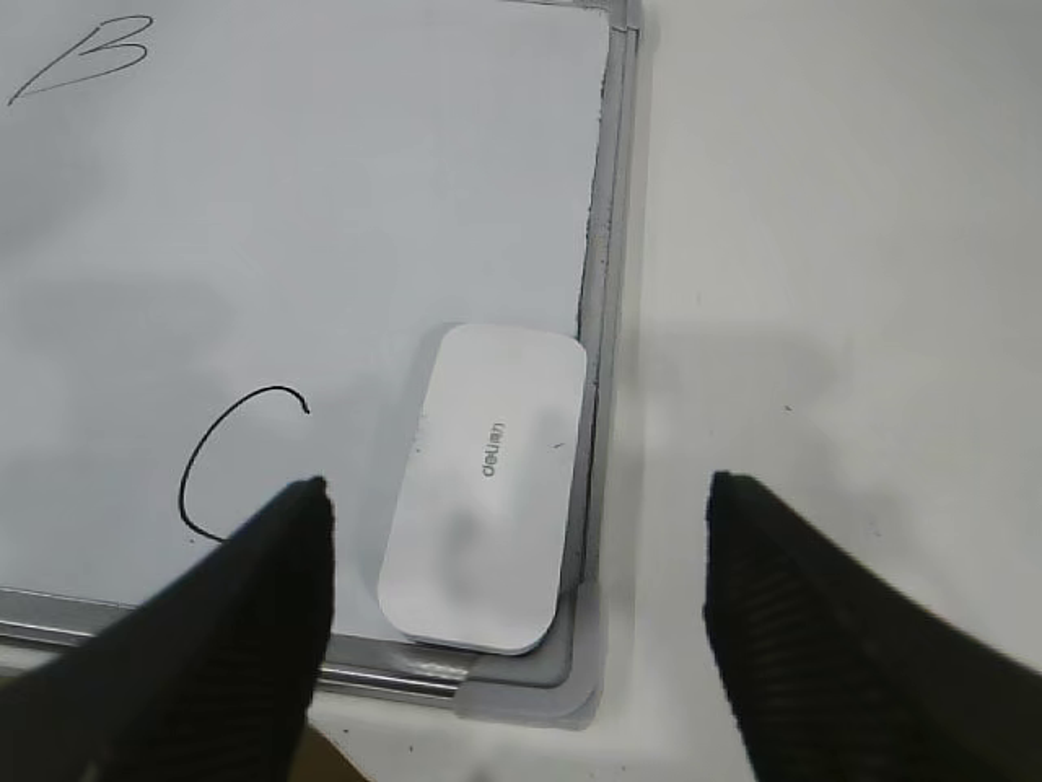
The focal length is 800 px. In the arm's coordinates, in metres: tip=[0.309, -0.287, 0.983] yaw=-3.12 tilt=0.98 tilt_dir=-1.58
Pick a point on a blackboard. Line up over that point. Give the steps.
Blackboard: at (328, 245)
Going straight down, the gripper lands at: (488, 712)
Offset right in the picture ≈ -0.080 m
Offset up in the picture ≈ 0.219 m
Picture right, in the arm's axes = (cos(yaw), sin(yaw)) = (cos(-3.12), sin(-3.12)) = (-1.000, -0.022)
Picture up, in the arm's axes = (-sin(yaw), cos(yaw)) = (0.022, -1.000)
Move = offset right * picture right + offset up * picture up = -0.080 * (-1.000, -0.022) + 0.219 * (0.022, -1.000) = (0.085, -0.217) m
Goal = tip + move = (0.309, -0.287) + (0.085, -0.217) = (0.394, -0.504) m
Distance to move = sqrt(0.085^2 + (-0.217)^2) = 0.233 m
Lined up before the move (within 0.02 m)? 0.233 >= 0.02, so no
